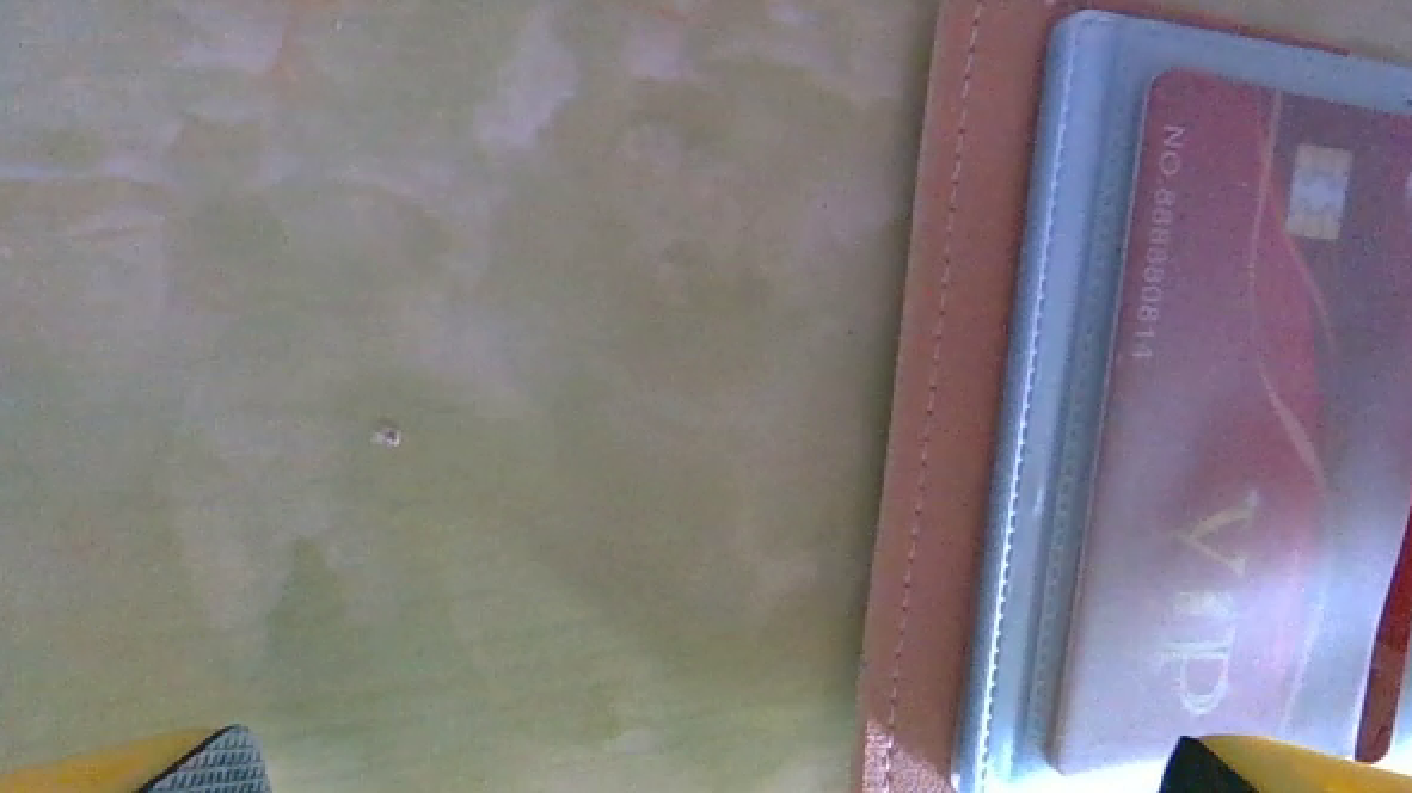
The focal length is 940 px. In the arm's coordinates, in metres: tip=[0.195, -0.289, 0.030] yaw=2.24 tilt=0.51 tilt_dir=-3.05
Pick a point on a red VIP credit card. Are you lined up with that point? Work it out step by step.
Red VIP credit card: at (1293, 216)
Where the gripper would land: (672, 666)
Offset right in the image ≈ 0.074 m
Offset up in the image ≈ 0.055 m
Image right, in the arm's axes = (cos(yaw), sin(yaw)) = (cos(2.24), sin(2.24)) = (-0.620, 0.784)
Image up, in the arm's axes = (-sin(yaw), cos(yaw)) = (-0.784, -0.620)
Move = offset right * image right + offset up * image up = 0.074 * (-0.620, 0.784) + 0.055 * (-0.784, -0.620) = (-0.089, 0.024) m
Goal = tip + move = (0.195, -0.289) + (-0.089, 0.024) = (0.106, -0.265) m
Length of the move = sqrt((-0.089)^2 + 0.024^2) = 0.092 m
Lined up (within 0.02 m)? 0.092 >= 0.02, so no
